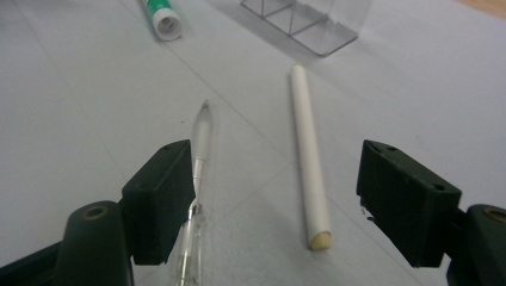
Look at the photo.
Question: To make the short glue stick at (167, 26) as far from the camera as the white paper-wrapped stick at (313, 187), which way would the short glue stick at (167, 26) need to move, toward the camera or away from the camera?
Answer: Toward the camera

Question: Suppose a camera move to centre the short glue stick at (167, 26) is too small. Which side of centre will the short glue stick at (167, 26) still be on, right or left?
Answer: Left

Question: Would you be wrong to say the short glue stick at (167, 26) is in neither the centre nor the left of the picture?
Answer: Yes

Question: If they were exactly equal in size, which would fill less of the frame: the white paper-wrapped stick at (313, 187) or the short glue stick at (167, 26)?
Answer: The short glue stick

